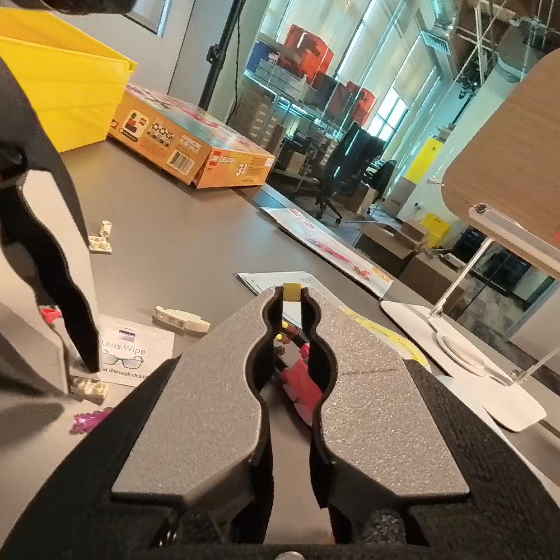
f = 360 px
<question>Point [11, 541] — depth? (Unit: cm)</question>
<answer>5.5 cm</answer>
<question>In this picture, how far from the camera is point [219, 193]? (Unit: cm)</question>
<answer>57.5 cm</answer>
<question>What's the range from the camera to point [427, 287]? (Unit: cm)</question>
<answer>280.1 cm</answer>
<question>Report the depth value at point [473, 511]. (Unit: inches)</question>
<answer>2.2 in</answer>
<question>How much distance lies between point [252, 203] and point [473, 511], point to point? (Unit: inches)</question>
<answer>23.3 in</answer>
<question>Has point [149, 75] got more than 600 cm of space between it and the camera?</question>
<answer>no</answer>
